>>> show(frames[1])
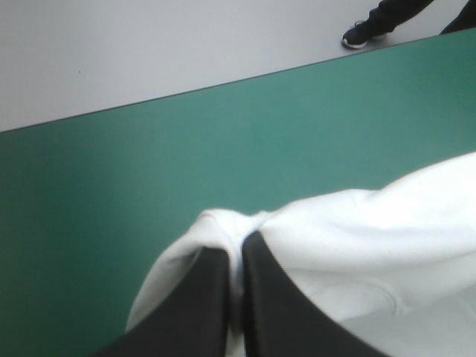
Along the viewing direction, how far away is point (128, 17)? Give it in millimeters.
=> It's roughly 1724 mm from the lens.
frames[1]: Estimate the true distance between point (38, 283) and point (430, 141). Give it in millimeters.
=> Just about 513 mm.
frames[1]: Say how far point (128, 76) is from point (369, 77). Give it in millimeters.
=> Just about 1196 mm.
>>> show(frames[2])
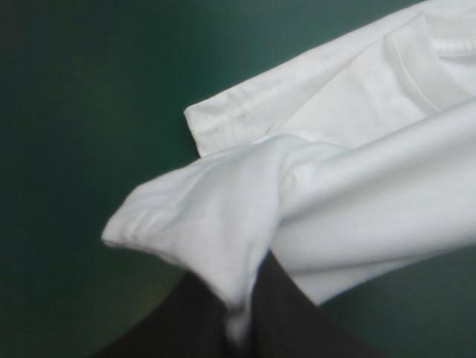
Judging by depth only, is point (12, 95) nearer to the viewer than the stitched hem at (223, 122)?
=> no
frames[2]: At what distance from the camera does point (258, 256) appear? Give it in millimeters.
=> It's roughly 97 mm from the lens.
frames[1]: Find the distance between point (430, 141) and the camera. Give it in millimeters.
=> The depth is 517 mm.
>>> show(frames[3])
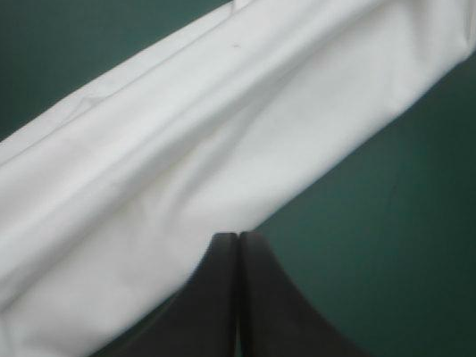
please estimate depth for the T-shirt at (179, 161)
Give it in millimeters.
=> It's 266 mm away.
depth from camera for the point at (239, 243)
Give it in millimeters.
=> Looks like 110 mm.
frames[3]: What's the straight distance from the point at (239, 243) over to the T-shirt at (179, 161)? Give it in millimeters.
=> I'd say 163 mm.
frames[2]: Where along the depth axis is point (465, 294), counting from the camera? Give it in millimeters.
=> 213 mm.
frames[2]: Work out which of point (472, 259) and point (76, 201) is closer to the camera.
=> Should be point (472, 259).
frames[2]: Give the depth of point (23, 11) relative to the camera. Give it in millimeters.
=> 317 mm or so.
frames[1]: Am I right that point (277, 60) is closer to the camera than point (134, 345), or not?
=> no
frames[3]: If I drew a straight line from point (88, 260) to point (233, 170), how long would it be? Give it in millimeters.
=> Around 99 mm, point to point.
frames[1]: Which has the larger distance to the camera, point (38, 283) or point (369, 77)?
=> My answer is point (369, 77).
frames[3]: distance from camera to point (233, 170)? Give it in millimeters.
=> 274 mm or so.
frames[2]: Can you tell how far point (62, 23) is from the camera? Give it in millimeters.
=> Roughly 307 mm from the viewpoint.
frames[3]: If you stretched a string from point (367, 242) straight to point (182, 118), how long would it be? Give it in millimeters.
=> Approximately 141 mm.
